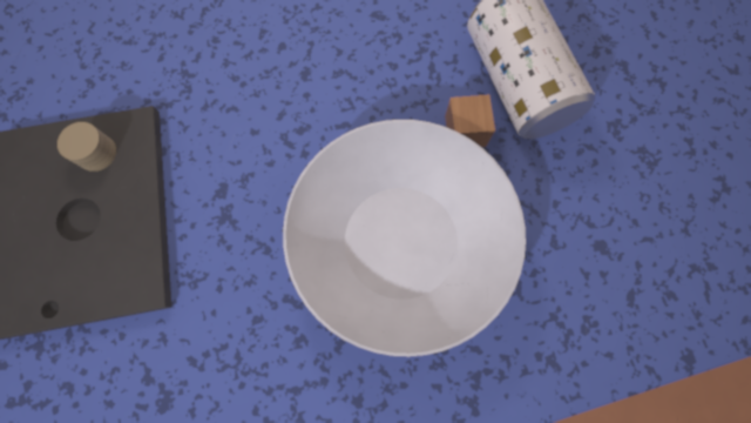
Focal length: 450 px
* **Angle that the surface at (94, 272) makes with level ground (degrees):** 0
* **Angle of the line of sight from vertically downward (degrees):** 16
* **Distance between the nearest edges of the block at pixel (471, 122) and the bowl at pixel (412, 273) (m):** 0.012
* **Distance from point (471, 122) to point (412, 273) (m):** 0.136
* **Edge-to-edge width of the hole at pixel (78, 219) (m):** 0.037
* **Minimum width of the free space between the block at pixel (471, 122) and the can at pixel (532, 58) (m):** 0.012
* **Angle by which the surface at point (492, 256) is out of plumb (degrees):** 43
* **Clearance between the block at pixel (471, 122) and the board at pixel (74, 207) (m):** 0.258
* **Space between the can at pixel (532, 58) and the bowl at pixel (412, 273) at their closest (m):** 0.045
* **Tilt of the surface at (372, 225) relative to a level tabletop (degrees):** 0
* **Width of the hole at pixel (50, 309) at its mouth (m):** 0.014
